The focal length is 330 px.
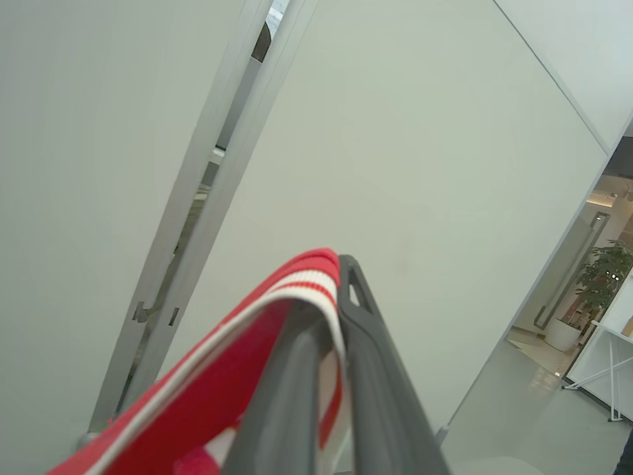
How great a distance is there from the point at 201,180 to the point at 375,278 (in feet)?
1.34

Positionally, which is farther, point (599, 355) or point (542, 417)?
point (599, 355)

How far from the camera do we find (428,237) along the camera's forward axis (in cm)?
73.0

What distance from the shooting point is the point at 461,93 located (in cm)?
62.2

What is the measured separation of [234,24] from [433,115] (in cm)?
38.5

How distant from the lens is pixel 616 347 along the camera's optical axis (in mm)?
2822

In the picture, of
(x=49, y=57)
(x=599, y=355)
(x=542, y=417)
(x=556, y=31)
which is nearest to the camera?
(x=49, y=57)

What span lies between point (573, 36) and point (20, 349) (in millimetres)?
1211

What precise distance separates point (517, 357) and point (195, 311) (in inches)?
152.40

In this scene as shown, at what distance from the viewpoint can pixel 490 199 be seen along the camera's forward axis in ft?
2.51

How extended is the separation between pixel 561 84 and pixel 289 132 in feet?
2.20

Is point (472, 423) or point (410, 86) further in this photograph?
point (472, 423)

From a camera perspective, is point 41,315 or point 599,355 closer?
point 41,315

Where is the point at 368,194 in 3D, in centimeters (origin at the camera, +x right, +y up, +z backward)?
(10.2, 8.2, -62.4)

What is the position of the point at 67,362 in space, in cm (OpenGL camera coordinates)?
(-39.6, -19.9, -50.9)

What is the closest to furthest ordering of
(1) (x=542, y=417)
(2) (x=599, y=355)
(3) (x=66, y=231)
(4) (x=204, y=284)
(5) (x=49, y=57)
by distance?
(5) (x=49, y=57) < (3) (x=66, y=231) < (4) (x=204, y=284) < (1) (x=542, y=417) < (2) (x=599, y=355)

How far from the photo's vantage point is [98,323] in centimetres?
51.0

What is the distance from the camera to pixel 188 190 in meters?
0.50

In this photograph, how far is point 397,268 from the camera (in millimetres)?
724

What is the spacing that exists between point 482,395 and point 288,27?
2615 mm

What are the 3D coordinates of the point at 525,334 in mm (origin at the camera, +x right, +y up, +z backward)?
(2659, -1242, -4026)

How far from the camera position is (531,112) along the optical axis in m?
0.71

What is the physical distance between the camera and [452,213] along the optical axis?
73.0 centimetres
